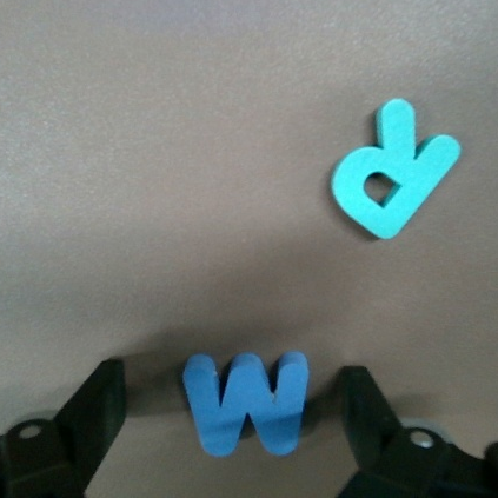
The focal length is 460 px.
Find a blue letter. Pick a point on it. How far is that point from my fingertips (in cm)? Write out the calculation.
Where the fingertips would meet: pixel (235, 393), depth ≈ 16.4 cm
Blue letter: pixel (274, 412), depth ≈ 14.0 cm
Forward = object depth − fingertip depth = 14.0 − 16.4 = -2.4 cm
Right of the fingertips ≈ 1.4 cm
Down from the fingertips ≈ -0.3 cm
Total distance = √(forward² + right² + down²) = √((-2.4)² + 1.4² + (-0.3)²) = 2.8 cm
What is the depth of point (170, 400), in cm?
14.8
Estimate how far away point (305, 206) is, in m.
0.136
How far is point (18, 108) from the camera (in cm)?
13.3
